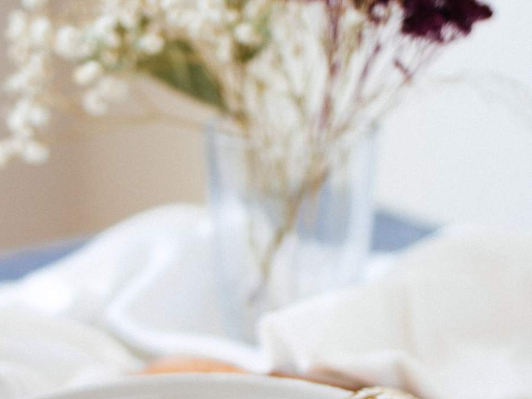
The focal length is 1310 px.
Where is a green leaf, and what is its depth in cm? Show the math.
Location: (184, 73)
Endpoints: (156, 54), (225, 105)
Apparent size = sqrt((225 - 156)^2 + (105 - 54)^2) = 86 px
Actual size ≈ 4.8 cm
Distance = focal length * actual size / apparent size = 1310 * 4.8 / 86 = 73.1 cm
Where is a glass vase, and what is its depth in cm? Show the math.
Location: (283, 228)
Endpoints: (219, 302), (373, 133)
Apparent size = sqrt((373 - 219)^2 + (302 - 133)^2) = 229 px
Actual size ≈ 12.1 cm
Distance = focal length * actual size / apparent size = 1310 * 12.1 / 229 = 69.2 cm
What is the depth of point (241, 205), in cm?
69.2
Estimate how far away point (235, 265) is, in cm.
70.9
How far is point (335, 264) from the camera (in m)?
0.70
